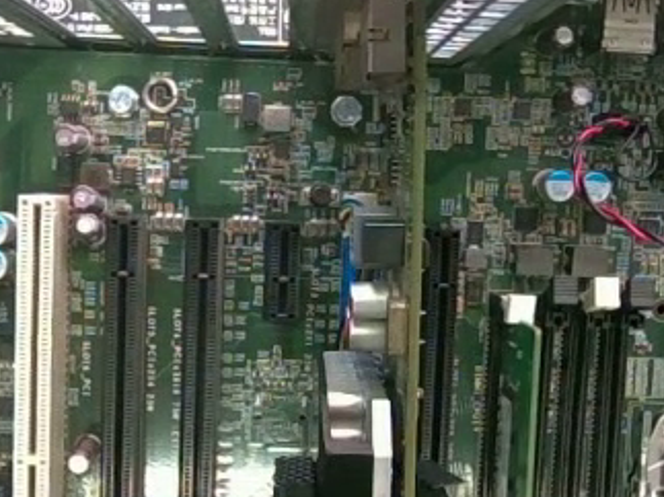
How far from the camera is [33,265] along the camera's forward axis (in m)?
0.201

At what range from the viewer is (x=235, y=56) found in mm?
211

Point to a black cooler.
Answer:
[360,436]

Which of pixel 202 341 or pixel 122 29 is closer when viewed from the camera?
pixel 122 29

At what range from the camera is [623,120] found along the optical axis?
0.208 meters

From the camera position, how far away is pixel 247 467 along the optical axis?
8.63 inches

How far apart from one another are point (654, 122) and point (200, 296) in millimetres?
130

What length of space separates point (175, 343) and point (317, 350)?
3.8 cm

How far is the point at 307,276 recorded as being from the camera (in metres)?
0.216

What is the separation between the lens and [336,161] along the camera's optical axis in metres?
0.215

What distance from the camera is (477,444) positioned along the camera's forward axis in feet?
0.724

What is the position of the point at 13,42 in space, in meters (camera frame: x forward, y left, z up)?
(0.201, 0.080, 0.052)

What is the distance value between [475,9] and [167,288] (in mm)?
112

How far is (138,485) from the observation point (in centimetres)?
21.6

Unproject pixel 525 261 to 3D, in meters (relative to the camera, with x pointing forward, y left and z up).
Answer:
(0.217, -0.052, -0.003)

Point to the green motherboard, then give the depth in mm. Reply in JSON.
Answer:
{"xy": [200, 177], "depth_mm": 213}

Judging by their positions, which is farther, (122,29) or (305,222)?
(305,222)

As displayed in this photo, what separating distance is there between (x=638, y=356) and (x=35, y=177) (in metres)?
0.168
